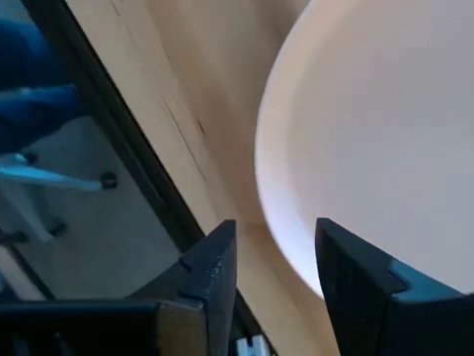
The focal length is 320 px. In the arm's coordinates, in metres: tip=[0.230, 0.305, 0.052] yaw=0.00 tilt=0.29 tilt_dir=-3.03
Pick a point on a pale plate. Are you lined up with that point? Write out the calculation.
Pale plate: pixel (406, 134)
Going straight down, the gripper lands at: (300, 178)
Gap right in the image: about 0.045 m
Gap up in the image: about 0.023 m
Image right, in the arm's axes = (cos(yaw), sin(yaw)) = (cos(0.00), sin(0.00)) = (1.000, 0.000)
Image up, in the arm's axes = (-sin(yaw), cos(yaw)) = (0.000, 1.000)
Move = gap right * image right + gap up * image up = 0.045 * (1.000, 0.000) + 0.023 * (0.000, 1.000) = (0.045, 0.023) m
New position = tip + move = (0.230, 0.305) + (0.045, 0.023) = (0.275, 0.328) m
Length of the move = sqrt(0.045^2 + 0.023^2) = 0.051 m
Lined up (within 0.02 m)? 0.051 >= 0.02, so no
